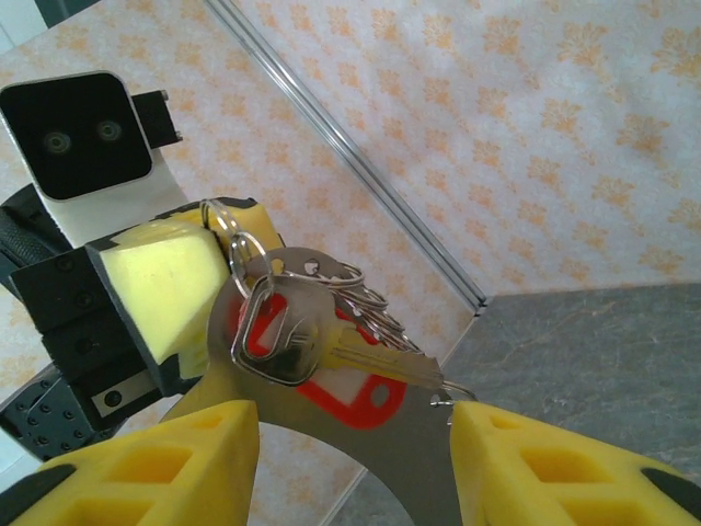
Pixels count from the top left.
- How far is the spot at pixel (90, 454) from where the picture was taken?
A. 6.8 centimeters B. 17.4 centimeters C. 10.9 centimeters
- A
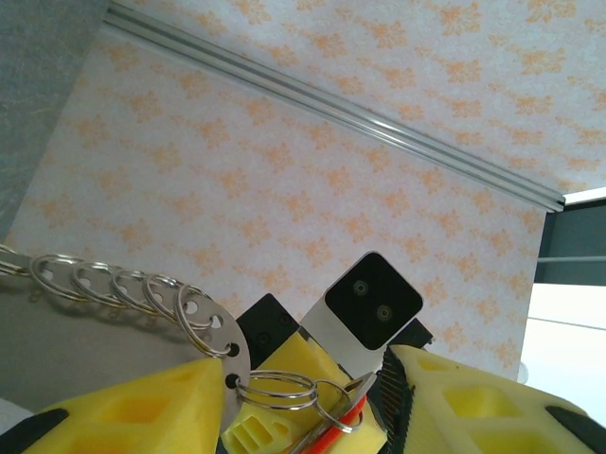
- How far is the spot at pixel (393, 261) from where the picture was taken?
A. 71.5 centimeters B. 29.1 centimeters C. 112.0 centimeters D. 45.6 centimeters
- A
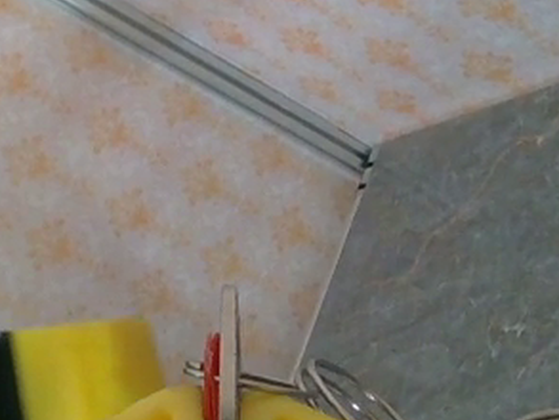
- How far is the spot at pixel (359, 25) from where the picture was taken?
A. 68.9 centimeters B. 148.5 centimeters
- A
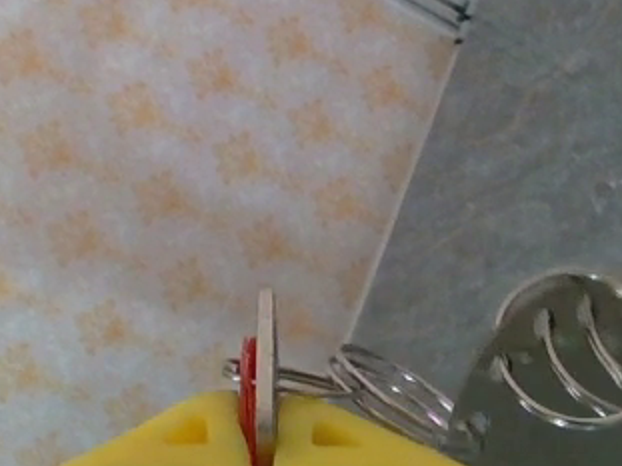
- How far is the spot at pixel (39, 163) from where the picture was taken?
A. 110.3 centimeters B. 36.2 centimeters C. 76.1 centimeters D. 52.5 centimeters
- C
